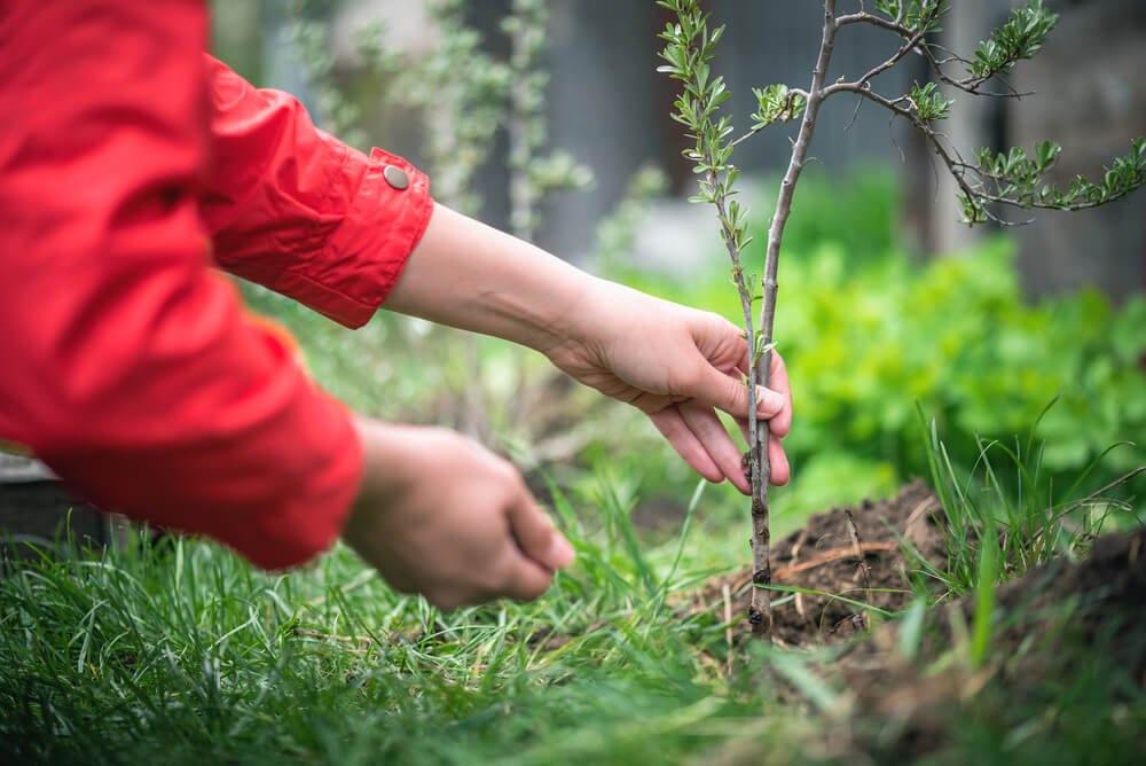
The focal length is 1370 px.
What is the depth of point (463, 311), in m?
0.985
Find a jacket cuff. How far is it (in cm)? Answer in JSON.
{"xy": [367, 239], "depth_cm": 95.2}
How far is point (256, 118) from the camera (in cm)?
91.2
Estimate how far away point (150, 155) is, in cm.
70.9
